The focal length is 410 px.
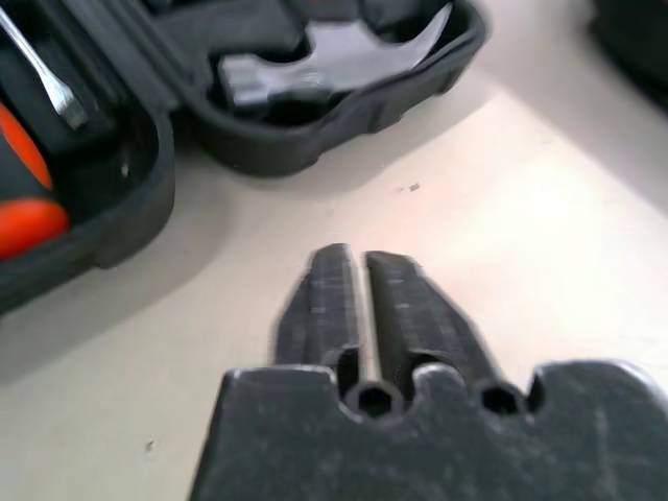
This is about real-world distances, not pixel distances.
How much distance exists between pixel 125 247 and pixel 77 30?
7.5cm

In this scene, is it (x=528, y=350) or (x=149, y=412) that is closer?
(x=149, y=412)

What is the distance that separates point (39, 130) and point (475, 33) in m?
0.167

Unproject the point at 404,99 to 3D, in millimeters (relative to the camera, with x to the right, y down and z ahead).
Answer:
(30, -61, 167)

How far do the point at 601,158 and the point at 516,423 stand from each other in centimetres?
21.1

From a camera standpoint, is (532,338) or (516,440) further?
(532,338)

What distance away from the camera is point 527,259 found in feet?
0.560

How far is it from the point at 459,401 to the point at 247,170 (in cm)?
12.3

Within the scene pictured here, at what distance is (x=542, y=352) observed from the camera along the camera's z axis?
151 millimetres

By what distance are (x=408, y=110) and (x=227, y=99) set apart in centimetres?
9.0

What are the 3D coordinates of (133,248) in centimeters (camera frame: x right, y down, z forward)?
(-6.2, 0.0, 12.9)

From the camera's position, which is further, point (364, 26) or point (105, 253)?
point (364, 26)

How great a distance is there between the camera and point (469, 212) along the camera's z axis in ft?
0.577

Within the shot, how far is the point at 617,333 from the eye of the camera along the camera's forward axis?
0.534 feet

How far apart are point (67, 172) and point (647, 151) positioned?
0.267 m

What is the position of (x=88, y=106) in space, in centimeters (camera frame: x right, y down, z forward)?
(-8.0, -4.7, 13.5)

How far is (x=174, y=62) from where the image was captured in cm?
13.5

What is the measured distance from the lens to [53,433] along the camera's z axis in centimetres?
10.8

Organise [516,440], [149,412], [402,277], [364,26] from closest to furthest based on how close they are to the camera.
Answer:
[516,440] → [402,277] → [149,412] → [364,26]

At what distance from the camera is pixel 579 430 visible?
4.4cm

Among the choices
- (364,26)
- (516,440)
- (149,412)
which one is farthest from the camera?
(364,26)

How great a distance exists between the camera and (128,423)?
11.2cm

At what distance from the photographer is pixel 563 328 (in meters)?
0.159
